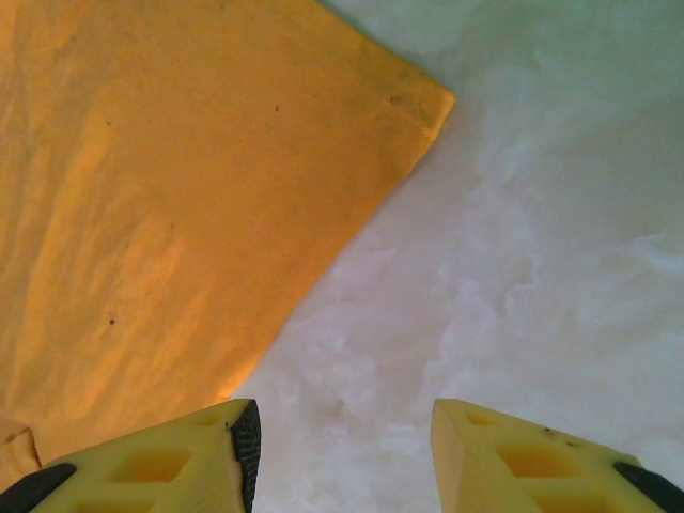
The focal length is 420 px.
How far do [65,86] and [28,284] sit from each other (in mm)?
162

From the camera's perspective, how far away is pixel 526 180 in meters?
0.16

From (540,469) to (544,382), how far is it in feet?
0.32

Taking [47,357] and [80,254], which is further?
[47,357]

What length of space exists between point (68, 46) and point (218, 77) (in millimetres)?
162

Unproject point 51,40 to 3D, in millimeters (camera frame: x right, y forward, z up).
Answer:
(-221, 317, 168)

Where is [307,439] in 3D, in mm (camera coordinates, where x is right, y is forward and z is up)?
(-18, 210, -90)

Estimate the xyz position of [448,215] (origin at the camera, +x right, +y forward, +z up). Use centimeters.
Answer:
(4.4, 17.4, 1.9)

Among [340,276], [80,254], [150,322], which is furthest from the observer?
[80,254]

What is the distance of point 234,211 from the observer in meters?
0.23

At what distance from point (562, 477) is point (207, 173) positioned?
22.4 cm

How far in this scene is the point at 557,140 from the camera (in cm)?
15.3

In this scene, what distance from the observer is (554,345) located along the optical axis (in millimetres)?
155

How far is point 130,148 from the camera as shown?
0.897ft

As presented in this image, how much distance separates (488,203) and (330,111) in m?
0.09

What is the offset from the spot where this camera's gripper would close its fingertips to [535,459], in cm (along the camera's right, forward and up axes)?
(3.2, -2.3, 0.2)

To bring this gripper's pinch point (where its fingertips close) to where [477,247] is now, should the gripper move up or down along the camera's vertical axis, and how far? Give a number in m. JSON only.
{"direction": "up", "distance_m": 0.041}

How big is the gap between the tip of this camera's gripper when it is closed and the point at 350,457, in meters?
0.12

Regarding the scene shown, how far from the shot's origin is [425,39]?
0.18 meters

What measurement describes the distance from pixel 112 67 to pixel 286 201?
17.8cm

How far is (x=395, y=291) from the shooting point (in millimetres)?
186

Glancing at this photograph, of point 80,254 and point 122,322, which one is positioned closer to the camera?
point 122,322

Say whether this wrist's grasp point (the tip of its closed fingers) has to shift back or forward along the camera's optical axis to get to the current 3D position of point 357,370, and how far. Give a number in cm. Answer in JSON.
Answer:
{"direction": "forward", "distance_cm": 10.2}

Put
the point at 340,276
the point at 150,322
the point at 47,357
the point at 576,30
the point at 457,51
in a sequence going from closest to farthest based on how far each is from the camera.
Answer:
the point at 576,30, the point at 457,51, the point at 340,276, the point at 150,322, the point at 47,357

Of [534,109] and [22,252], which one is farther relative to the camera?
[22,252]

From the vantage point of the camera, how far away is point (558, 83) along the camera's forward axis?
15.3cm

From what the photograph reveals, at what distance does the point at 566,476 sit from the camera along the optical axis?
6.4cm
